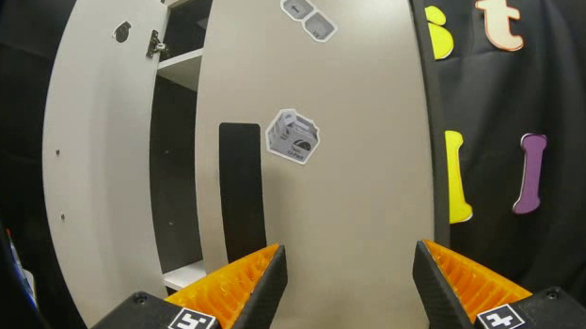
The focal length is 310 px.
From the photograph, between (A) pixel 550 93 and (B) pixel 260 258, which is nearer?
(B) pixel 260 258

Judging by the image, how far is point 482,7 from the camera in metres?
0.75

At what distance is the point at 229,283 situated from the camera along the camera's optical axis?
11.7 centimetres

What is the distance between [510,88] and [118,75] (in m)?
0.99

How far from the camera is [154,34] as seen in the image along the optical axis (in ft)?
1.67

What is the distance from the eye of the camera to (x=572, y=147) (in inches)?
26.90

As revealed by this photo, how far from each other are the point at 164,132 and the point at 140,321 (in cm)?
56.9

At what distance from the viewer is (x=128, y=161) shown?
1.625ft

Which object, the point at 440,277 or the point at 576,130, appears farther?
the point at 576,130

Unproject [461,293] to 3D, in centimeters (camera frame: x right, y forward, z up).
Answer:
(6.1, 9.4, -5.6)

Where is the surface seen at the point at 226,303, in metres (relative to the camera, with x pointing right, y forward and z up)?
(-0.026, 0.102, -0.058)

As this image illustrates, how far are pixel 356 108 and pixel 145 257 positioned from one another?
0.50m

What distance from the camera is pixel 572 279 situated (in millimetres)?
656

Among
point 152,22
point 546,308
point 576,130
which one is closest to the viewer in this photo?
point 546,308

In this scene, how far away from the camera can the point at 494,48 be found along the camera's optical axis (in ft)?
2.42

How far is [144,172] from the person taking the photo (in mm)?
535

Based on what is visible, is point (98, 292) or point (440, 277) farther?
point (98, 292)

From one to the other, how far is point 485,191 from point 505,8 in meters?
0.71

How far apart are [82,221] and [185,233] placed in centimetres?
27.8

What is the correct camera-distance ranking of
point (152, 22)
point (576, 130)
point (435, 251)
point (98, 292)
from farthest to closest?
point (576, 130) → point (152, 22) → point (98, 292) → point (435, 251)

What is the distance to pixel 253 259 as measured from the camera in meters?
0.14

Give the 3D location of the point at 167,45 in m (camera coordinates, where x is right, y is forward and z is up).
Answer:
(-0.262, 0.550, 0.268)

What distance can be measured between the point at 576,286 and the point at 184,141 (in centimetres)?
133.1
